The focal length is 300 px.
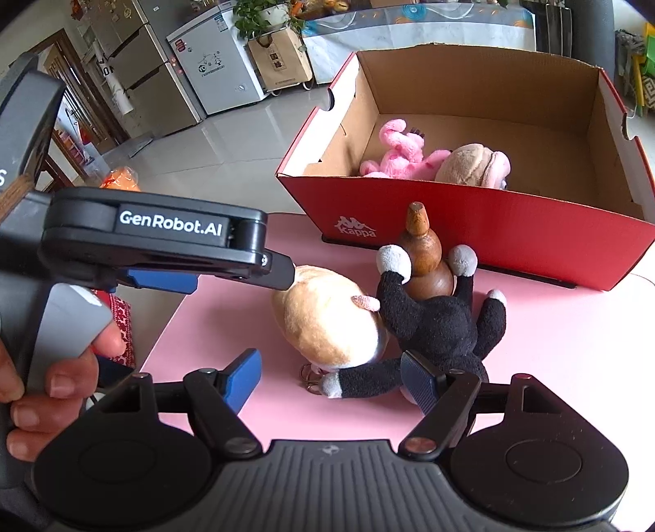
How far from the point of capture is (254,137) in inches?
49.47

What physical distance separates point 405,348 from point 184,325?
26.9 cm

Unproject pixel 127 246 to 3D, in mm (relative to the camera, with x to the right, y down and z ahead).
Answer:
(-60, -11, 76)

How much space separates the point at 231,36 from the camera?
1.204 metres

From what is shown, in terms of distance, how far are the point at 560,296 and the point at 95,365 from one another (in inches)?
13.55

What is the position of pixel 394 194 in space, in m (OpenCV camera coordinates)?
(0.049, -0.067, 0.220)

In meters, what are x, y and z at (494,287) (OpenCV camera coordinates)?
(0.151, 0.003, 0.250)

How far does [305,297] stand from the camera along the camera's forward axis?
185mm

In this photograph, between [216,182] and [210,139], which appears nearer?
[216,182]

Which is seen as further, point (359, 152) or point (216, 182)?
point (216, 182)

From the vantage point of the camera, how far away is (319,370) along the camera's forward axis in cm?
22.0

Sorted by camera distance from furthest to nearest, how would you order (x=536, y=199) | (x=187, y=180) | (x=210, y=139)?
(x=210, y=139) → (x=187, y=180) → (x=536, y=199)

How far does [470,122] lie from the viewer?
13.24 inches

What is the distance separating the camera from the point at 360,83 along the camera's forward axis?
1.098ft

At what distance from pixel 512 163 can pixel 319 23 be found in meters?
1.503

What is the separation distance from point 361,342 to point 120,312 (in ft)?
2.552

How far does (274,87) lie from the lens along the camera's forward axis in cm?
148.2

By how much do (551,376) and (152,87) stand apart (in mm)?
2460

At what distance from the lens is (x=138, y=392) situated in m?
0.071

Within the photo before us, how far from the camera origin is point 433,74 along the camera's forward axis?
0.301 metres

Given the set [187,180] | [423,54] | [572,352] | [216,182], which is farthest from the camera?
[187,180]

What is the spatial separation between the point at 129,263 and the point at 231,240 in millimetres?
46

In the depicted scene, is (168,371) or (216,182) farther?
(216,182)
